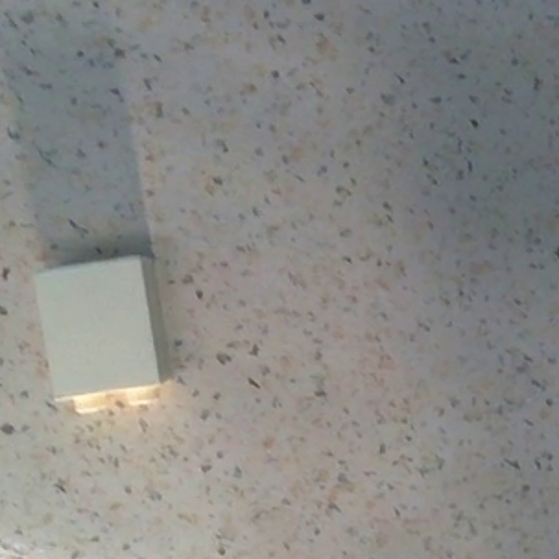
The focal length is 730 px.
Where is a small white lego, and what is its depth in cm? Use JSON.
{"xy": [100, 333], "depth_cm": 20.8}
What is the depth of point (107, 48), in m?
0.22
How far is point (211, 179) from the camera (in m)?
0.22
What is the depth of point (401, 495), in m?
0.23
